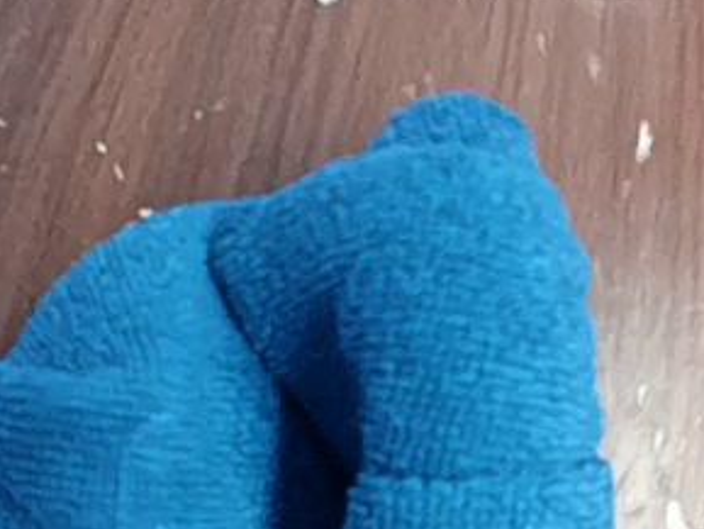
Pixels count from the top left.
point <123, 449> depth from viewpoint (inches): 3.2
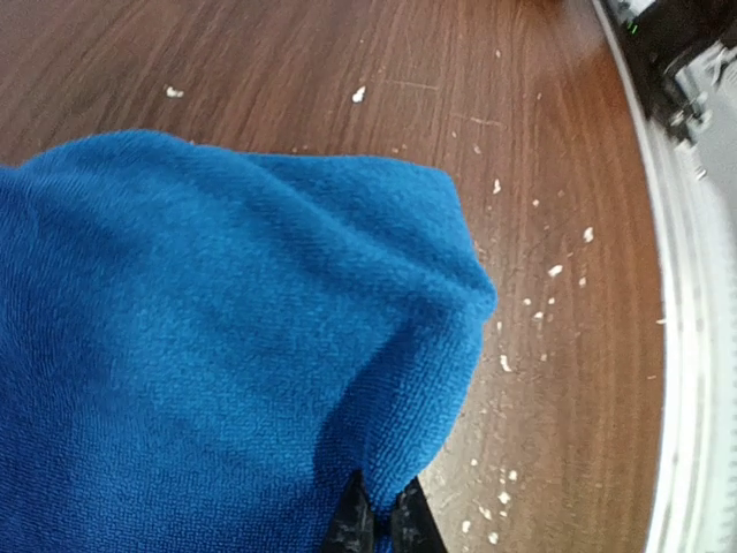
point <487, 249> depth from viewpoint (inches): 5.3
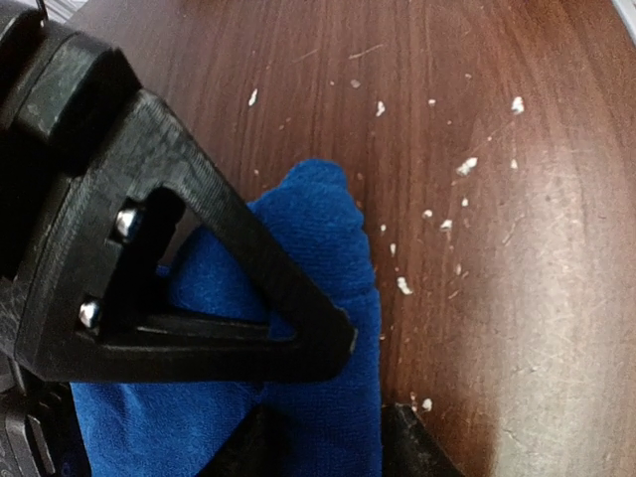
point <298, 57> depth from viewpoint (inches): 5.6
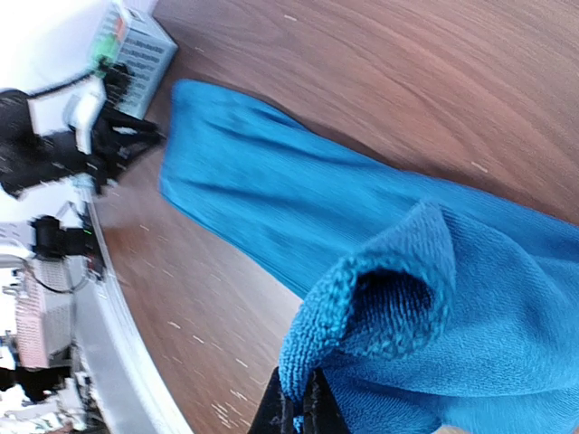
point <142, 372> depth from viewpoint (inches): 16.8
